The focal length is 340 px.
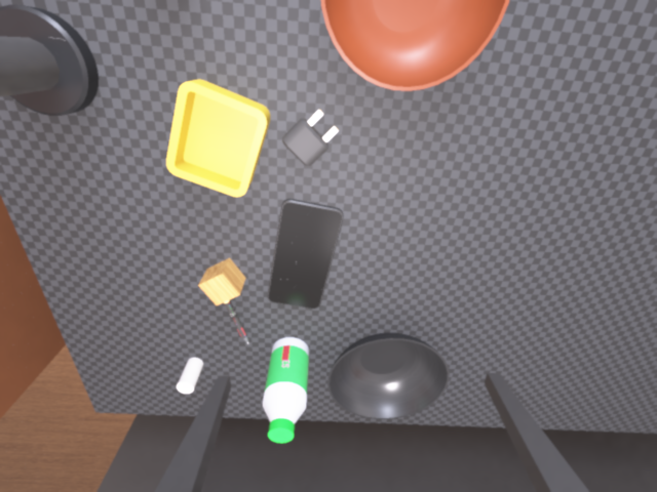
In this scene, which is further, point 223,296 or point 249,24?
point 223,296

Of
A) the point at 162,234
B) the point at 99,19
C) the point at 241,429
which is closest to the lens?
the point at 99,19

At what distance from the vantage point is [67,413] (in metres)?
1.994

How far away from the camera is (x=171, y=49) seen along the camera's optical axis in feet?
1.053

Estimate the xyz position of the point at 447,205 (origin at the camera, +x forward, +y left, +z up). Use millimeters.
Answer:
(403, -141, 48)

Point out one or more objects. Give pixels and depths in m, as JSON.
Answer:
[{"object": "charger", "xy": [308, 139], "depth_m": 0.345}, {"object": "bowl", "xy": [388, 376], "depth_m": 0.547}, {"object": "phone", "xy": [303, 252], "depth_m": 0.425}, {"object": "pen", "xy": [236, 320], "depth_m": 0.480}, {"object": "cylinder", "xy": [190, 375], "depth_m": 0.500}, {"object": "block", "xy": [222, 282], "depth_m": 0.412}]

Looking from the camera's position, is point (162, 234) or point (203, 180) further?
point (162, 234)

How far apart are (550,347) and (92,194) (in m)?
0.667

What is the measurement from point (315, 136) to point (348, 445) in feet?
2.224

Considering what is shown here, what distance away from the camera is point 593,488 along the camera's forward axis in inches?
27.56

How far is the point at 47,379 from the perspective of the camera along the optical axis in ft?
6.054

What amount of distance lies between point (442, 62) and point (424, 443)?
0.764m

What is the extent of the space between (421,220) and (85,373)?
0.572 metres

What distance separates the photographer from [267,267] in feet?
1.460

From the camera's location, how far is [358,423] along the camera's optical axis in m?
0.785

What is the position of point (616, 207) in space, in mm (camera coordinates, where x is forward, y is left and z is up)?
(406, -345, 46)

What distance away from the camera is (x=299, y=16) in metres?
0.309

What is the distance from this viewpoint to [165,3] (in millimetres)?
303
